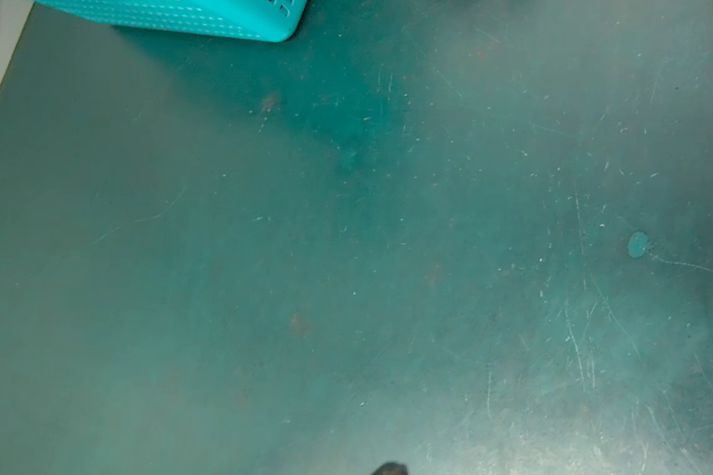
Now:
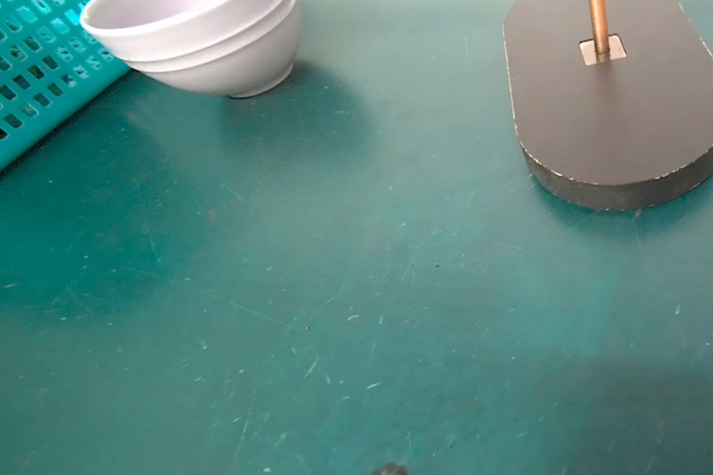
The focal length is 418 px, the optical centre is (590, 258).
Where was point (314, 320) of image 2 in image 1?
[596, 133]
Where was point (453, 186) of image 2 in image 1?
[673, 16]
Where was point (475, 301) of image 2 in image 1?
out of view
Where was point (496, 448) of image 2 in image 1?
out of view
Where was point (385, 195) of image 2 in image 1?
[616, 29]
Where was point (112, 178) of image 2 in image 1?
[385, 30]
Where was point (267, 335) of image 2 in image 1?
[565, 145]
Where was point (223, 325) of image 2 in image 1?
[531, 139]
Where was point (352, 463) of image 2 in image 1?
[655, 221]
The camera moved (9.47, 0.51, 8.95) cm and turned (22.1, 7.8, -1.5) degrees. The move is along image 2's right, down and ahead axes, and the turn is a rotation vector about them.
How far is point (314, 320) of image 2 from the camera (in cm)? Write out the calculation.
Match in image 1: (596, 133)
Lens distortion: small, but non-square pixels can throw off triangulation
Estimated depth ≈ 19.5 cm
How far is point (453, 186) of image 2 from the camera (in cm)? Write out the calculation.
Match in image 1: (673, 16)
Lens distortion: small, but non-square pixels can throw off triangulation
Estimated depth ≈ 23.7 cm
